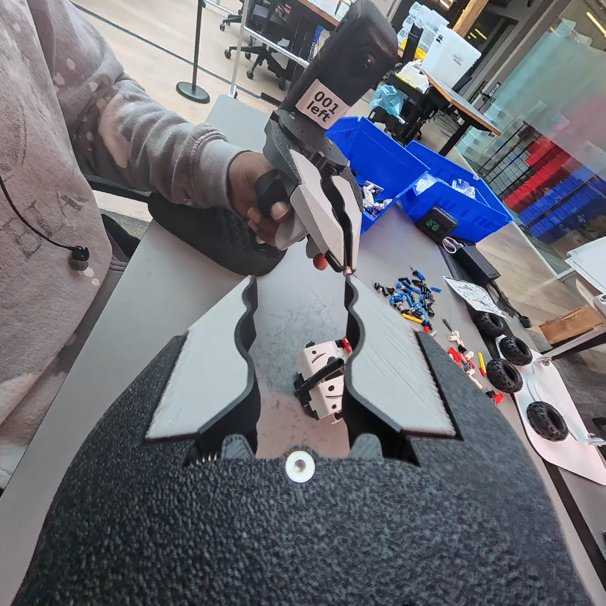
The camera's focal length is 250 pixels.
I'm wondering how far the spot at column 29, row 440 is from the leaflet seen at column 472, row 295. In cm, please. 66.2
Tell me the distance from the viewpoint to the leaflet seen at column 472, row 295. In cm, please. 52.9
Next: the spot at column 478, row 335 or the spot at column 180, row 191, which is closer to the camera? spot at column 180, row 191
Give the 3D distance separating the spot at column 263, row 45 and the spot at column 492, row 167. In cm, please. 435.7
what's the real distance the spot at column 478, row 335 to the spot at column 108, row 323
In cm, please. 57.1
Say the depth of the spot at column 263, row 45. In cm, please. 274.6
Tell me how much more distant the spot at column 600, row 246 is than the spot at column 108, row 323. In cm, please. 16.6
